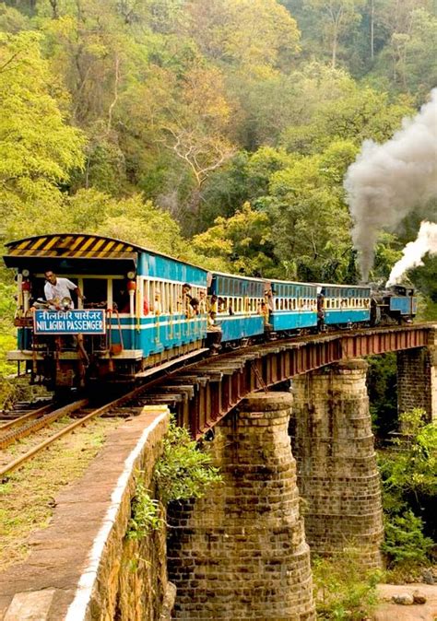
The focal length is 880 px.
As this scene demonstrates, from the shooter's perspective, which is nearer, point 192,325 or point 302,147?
point 192,325

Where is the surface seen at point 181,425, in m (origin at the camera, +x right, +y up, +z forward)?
(-0.60, -1.84, 14.15)

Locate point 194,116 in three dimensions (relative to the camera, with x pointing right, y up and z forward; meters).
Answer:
(-1.83, 15.07, 68.50)

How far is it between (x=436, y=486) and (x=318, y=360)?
9.29 meters

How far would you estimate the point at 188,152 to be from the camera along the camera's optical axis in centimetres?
6347

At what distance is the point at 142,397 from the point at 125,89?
60550 mm

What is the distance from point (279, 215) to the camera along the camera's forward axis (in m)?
55.0

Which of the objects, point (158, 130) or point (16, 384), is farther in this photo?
point (158, 130)

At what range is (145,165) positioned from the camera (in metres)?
66.8

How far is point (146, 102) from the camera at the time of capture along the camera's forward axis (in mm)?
66812

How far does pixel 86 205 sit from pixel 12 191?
3702mm

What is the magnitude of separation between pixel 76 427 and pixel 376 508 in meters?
20.7

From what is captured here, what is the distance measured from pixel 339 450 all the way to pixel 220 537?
11281 mm

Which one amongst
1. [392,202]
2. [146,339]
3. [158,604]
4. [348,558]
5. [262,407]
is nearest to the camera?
[158,604]

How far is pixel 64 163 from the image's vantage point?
133ft

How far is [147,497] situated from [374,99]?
65.9m

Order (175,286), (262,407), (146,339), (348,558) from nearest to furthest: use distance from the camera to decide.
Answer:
(146,339) < (175,286) < (262,407) < (348,558)

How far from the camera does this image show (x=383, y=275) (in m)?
52.2

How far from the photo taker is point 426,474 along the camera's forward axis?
34.3m

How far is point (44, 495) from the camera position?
7203 mm

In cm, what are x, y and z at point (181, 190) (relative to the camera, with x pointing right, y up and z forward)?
(-272, 876, 6425)

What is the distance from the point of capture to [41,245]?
13.6 metres

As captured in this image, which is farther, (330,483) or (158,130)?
(158,130)
